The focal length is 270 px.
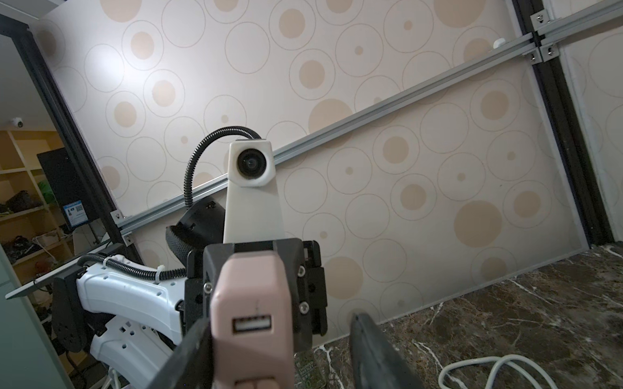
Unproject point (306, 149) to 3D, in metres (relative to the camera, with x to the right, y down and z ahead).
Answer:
(-0.014, -0.097, 0.612)

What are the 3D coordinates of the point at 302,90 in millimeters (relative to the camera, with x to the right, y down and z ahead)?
(-22, -225, 609)

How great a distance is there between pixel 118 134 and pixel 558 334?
0.94 m

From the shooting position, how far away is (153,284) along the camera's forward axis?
1.080 ft

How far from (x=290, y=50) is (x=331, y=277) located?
0.52 m

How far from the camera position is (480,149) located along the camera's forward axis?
2.107 ft

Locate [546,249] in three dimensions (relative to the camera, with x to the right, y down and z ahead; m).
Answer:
(0.528, 0.113, 0.689)

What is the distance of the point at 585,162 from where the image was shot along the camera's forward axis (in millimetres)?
616

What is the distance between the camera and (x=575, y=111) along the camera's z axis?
0.59 metres

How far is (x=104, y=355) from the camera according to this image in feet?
1.19

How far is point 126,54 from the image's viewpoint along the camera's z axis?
585 millimetres

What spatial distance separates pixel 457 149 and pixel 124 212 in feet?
2.68

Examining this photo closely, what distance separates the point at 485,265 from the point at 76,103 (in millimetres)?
1052

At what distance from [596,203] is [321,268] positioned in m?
0.71

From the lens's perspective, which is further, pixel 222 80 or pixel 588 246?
pixel 588 246

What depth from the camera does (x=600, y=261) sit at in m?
0.58

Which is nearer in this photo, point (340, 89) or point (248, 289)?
point (248, 289)

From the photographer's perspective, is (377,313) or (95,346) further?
(377,313)

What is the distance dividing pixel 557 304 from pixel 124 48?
1.00 m

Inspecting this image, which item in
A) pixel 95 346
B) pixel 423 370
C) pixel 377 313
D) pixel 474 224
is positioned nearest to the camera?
pixel 95 346

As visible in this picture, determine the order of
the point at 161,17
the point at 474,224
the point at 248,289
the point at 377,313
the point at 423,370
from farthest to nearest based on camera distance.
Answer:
the point at 377,313 → the point at 474,224 → the point at 161,17 → the point at 423,370 → the point at 248,289

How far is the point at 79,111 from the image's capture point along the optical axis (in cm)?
60.8

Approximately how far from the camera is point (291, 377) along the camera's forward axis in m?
0.09
